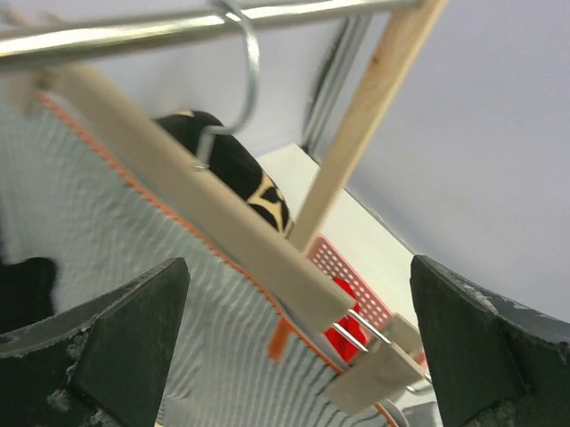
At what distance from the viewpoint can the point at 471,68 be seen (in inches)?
26.72

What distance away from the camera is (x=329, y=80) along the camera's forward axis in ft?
2.932

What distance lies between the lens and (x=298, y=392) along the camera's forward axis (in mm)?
220

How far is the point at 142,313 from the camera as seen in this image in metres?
0.109

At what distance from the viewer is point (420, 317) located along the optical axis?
0.432ft

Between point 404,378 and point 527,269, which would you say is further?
point 527,269

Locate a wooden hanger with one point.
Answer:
[214,222]

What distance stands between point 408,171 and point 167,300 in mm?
805

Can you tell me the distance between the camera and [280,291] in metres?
0.188

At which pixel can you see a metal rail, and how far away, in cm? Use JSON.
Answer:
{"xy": [98, 36], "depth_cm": 10.4}

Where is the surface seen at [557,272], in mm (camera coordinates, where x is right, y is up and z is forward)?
(520, -113, 702)

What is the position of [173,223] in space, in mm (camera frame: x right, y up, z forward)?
(-59, -5, 208)

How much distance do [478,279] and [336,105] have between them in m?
0.520

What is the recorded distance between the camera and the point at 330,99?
922mm

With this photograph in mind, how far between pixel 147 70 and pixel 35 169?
419 millimetres

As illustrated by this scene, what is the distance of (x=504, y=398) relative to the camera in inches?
3.00

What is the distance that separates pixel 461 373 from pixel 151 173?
16.4 centimetres

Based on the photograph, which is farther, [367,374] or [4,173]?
[4,173]

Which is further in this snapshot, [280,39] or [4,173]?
[280,39]
